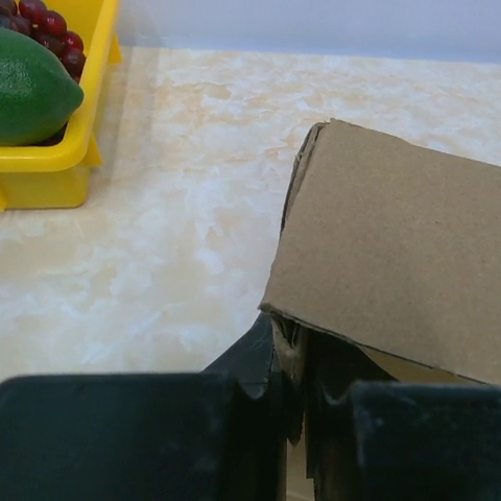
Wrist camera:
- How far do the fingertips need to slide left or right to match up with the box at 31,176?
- 17.4cm left
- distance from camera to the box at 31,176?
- 26.4cm
